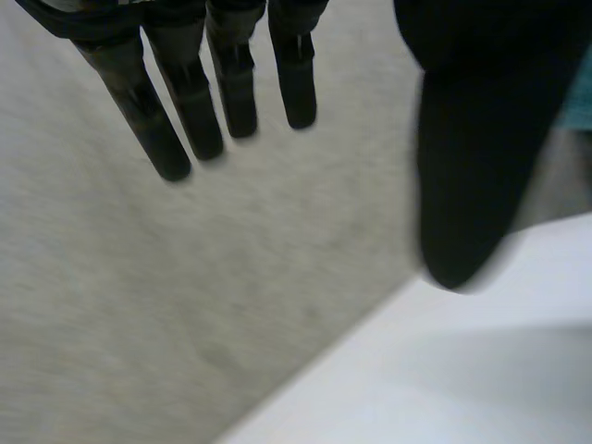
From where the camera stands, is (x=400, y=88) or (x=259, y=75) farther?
(x=400, y=88)

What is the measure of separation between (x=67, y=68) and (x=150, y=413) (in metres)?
0.518

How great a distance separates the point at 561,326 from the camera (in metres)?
0.430

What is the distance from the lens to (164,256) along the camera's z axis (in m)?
0.549

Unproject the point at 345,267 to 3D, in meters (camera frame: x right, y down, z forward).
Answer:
(0.095, 0.084, 0.711)

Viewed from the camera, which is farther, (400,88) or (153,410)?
(400,88)

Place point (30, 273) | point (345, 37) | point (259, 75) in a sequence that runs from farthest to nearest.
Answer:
point (345, 37)
point (259, 75)
point (30, 273)

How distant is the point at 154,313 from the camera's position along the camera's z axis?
0.524 m

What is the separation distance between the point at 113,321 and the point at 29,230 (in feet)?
0.530

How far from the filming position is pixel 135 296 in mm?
516

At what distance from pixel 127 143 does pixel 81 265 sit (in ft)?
0.644

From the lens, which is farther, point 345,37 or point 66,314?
point 345,37

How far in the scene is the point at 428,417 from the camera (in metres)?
0.396

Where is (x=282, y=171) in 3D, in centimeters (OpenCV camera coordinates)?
(-2.7, -10.2, 69.2)

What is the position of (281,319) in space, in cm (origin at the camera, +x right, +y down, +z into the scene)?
(-2.6, 16.1, 61.8)

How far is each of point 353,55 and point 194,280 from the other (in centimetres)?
65.7

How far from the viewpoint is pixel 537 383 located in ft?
1.212

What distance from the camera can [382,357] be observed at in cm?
54.8

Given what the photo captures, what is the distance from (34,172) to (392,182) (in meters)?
0.673

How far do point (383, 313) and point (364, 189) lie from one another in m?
0.264

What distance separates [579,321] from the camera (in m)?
0.422

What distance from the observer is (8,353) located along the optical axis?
43.4 centimetres

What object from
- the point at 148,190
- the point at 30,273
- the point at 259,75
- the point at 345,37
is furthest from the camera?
the point at 345,37
